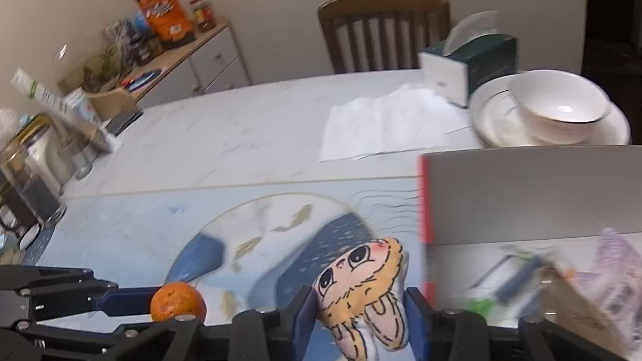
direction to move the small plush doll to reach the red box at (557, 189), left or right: right
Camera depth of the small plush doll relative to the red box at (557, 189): closer.
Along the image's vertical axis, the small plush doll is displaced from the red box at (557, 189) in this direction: down.
